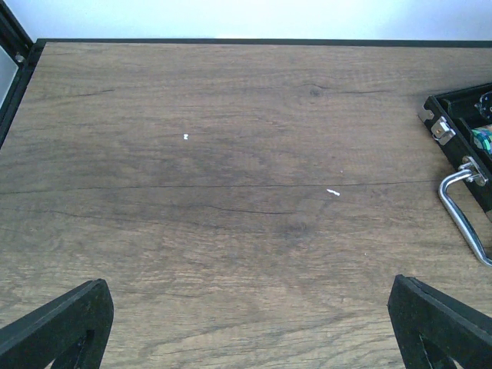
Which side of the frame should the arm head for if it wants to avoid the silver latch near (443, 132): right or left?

Left.

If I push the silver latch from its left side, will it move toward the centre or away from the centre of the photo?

Away from the centre.

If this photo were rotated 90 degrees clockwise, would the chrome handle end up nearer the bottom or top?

Bottom.

